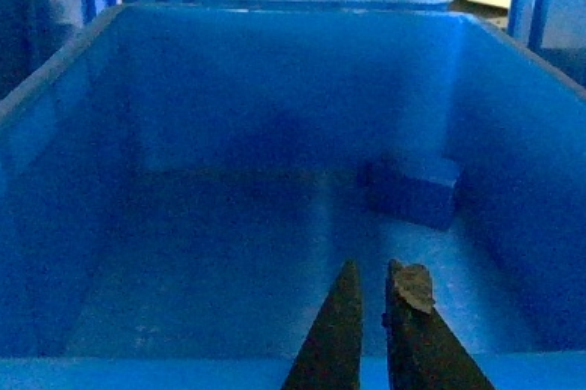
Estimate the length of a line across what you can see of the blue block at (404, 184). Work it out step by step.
Actual size: about 7.8 cm
Edges: (365, 174), (455, 197)
Size in pixels = sqrt((455 - 365)^2 + (197 - 174)^2) = 93 px
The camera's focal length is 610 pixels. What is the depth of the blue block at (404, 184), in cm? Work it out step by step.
Depth = focal length * actual size / size in pixels = 610 * 7.8 / 93 = 51.2 cm
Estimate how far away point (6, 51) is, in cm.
60.6
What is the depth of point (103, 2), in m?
0.875
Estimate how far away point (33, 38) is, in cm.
67.3
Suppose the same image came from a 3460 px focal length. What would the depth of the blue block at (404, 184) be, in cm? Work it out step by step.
Depth = focal length * actual size / size in pixels = 3460 * 7.8 / 93 = 290.2 cm
